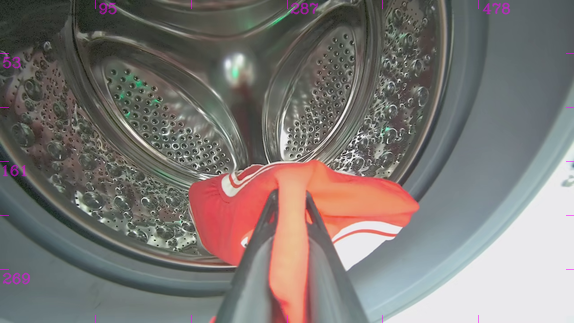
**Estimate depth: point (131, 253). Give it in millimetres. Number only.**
162

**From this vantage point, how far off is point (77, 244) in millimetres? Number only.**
142

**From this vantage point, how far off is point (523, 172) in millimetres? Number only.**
135

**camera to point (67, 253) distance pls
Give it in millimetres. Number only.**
133

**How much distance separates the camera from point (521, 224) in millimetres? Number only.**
160

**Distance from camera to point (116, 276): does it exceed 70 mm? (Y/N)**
Y

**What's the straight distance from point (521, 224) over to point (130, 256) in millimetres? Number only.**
299

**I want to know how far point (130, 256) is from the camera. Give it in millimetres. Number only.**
160

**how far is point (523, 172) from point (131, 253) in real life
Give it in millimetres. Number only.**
280

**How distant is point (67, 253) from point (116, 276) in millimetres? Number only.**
33

